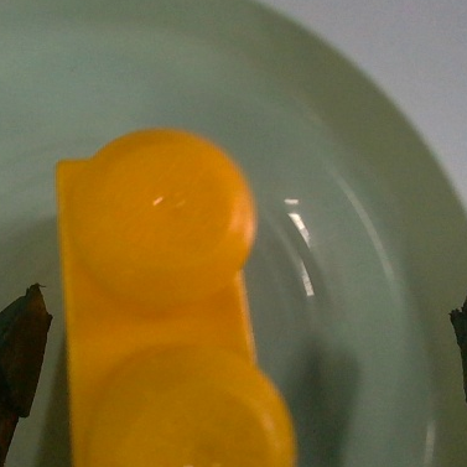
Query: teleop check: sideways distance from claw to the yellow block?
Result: left 12mm
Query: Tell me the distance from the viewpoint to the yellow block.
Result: approx. 67mm
